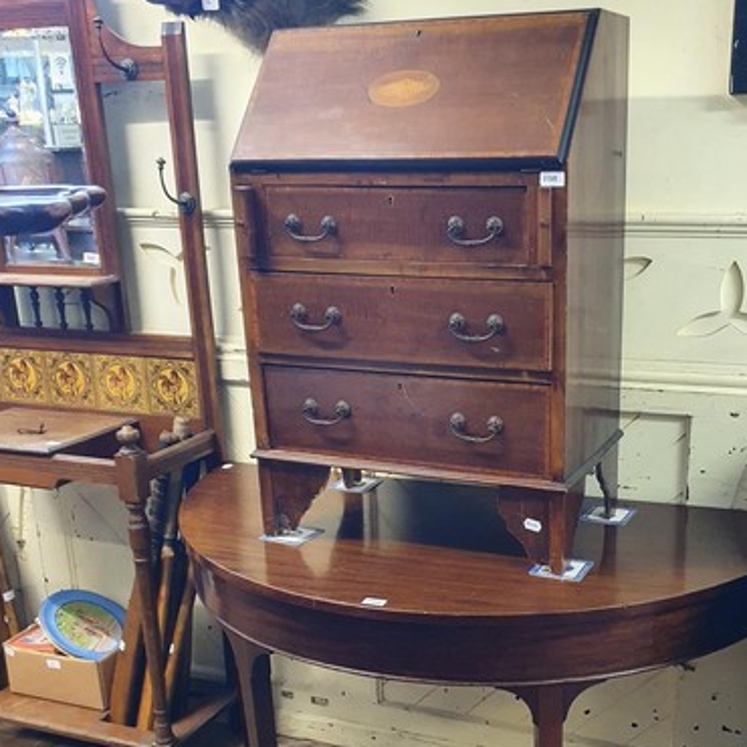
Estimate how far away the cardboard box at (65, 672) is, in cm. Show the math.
Edges: (3, 652), (113, 674)
Physical span: about 26.8 cm
Span in the image = sqrt((113 - 3)^2 + (674 - 652)^2) = 112 px
Focal length: about 1020 px
Depth = focal length * physical span / span in the image = 1020 * 26.8 / 112 = 244.1 cm
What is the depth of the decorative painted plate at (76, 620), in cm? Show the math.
Edges: (37, 621), (124, 621)
Physical span: about 21.2 cm
Span in the image = 124 - 37 = 87 px
Depth = focal length * physical span / span in the image = 1020 * 21.2 / 87 = 248.6 cm
